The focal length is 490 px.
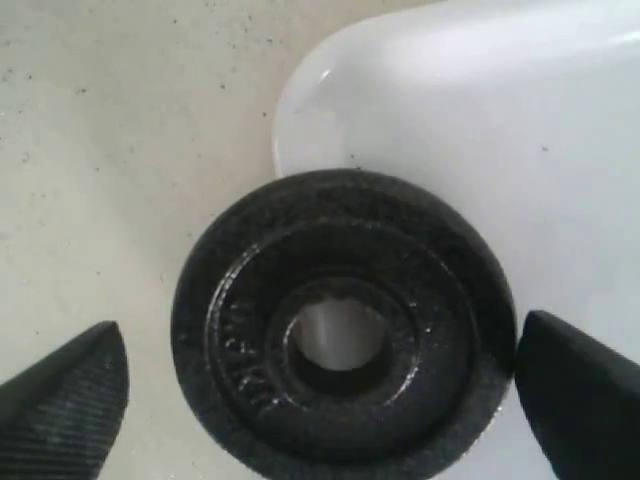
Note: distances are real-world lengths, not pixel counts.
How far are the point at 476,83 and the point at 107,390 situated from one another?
11.4cm

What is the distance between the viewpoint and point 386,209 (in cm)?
11.6

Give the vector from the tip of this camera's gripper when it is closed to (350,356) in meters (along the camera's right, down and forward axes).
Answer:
(0.009, 0.006, 0.017)

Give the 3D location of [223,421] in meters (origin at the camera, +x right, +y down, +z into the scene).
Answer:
(-0.025, 0.054, 0.132)

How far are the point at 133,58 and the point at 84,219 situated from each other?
56 millimetres

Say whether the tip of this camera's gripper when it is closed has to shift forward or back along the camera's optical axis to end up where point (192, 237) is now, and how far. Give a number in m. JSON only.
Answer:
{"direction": "forward", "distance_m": 0.038}

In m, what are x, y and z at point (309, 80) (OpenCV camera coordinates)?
(-0.002, -0.037, 0.131)

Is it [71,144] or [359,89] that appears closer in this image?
[359,89]

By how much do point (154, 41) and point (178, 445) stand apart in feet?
0.45

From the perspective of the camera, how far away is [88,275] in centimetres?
17.1

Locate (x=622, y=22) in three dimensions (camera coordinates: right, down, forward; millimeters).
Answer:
(70, -45, 114)

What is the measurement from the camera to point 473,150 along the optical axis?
0.427ft

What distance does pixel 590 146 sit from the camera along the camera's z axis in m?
0.12

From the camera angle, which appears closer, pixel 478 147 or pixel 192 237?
pixel 478 147

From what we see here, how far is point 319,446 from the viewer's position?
133 millimetres

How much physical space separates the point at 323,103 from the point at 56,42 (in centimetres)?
8.7

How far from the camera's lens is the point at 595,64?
119 mm

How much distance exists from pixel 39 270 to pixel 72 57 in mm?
75

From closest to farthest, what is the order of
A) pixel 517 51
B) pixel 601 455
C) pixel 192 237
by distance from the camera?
1. pixel 601 455
2. pixel 517 51
3. pixel 192 237

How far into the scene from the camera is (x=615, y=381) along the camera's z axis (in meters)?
0.08

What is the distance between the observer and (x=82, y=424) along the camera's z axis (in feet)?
0.33

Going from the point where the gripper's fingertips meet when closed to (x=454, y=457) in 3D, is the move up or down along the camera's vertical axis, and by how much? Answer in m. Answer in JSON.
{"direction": "down", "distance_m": 0.031}

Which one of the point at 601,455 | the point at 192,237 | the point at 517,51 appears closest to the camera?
the point at 601,455

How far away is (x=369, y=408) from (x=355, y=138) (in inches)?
2.85

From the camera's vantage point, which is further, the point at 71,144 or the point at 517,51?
the point at 71,144

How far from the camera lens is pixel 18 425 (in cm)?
8.1

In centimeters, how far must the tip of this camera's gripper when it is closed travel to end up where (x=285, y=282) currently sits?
1.8
